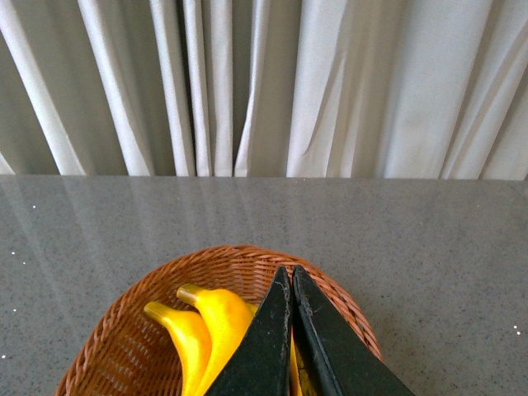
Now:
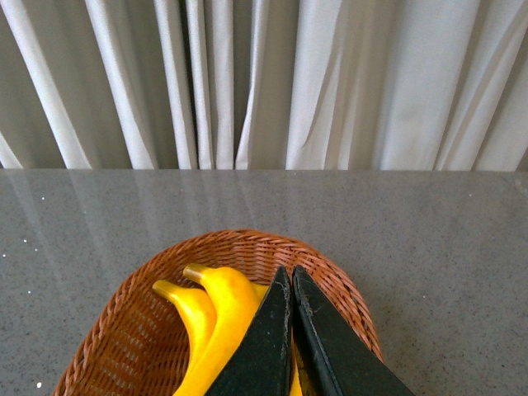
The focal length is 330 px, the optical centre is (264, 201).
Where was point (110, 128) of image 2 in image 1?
[105, 133]
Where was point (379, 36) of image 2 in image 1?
[385, 40]
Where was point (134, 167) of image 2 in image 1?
[130, 174]
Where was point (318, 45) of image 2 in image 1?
[321, 49]
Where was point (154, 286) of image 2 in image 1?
[146, 309]
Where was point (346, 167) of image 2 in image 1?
[348, 175]
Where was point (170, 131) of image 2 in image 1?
[167, 137]
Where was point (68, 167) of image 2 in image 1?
[62, 174]
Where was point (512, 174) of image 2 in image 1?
[521, 183]
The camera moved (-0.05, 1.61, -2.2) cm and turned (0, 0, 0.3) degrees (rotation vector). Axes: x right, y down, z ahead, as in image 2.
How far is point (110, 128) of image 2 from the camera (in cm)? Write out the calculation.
In image 1: (105, 133)
Lens distortion: small
With the camera's turn undone = (105, 133) rotated by (0, 0, -0.3) degrees = (105, 134)
Shift in y = 134 - 128 = 6 px, too small to triangulate
Depth: about 65.8 cm
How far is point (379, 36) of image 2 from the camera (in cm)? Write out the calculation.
In image 1: (385, 40)
Lens distortion: small
With the camera's turn undone = (385, 40) rotated by (0, 0, -0.3) degrees = (384, 39)
Shift in x = 384 - 379 = 5 px, too small to triangulate
Depth: about 51.4 cm
